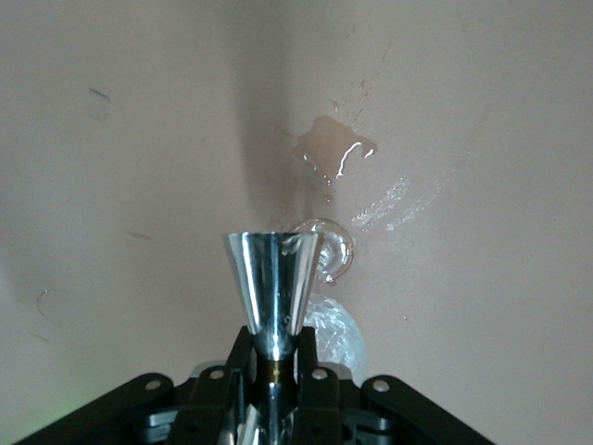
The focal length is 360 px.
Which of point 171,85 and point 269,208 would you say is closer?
point 171,85

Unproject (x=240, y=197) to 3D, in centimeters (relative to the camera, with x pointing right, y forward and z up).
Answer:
(-5.6, 34.0, 2.7)

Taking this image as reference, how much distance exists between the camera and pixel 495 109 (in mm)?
283

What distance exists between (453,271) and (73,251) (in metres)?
0.399

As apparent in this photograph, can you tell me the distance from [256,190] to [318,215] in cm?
6.3

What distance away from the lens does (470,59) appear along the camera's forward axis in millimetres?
270

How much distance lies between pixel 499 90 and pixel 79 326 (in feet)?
1.674

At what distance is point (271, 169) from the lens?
1.066 ft

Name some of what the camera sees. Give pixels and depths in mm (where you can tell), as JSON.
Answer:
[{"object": "pale wet puddle", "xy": [334, 147], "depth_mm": 310}, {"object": "stemmed glass", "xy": [335, 326]}, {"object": "shiny metal cone-shaped measure", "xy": [273, 279], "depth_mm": 125}]

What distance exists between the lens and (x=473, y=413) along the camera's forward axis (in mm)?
427

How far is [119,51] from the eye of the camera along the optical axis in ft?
0.968

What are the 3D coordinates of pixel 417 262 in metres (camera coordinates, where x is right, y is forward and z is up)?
(0.115, 0.349, -0.036)

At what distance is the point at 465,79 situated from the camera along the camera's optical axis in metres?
0.276

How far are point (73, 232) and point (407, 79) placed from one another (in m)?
0.359

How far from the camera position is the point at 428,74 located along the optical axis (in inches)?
10.94

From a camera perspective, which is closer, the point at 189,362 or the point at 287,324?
the point at 287,324

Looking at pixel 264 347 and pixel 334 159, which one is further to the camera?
pixel 334 159

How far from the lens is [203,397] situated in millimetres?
103
